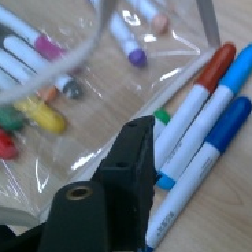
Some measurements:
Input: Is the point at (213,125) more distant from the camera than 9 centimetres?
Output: yes
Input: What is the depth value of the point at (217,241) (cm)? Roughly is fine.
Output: 20 centimetres
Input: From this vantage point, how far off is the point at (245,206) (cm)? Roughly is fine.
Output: 20 centimetres
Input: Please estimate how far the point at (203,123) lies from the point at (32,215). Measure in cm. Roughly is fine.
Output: 14 centimetres
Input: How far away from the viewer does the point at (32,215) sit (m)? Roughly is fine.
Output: 0.23 metres
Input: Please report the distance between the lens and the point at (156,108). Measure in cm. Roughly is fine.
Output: 24 centimetres
